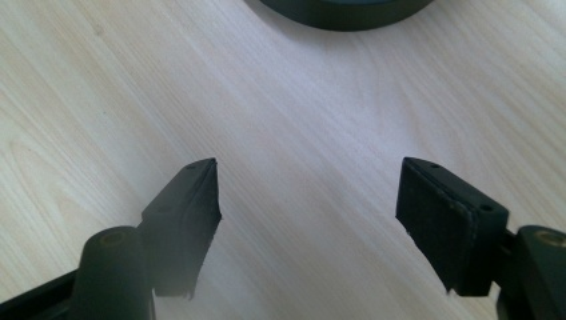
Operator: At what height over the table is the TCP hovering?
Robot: 5.1 centimetres
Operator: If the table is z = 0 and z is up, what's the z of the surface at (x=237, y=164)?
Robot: 0.0 centimetres
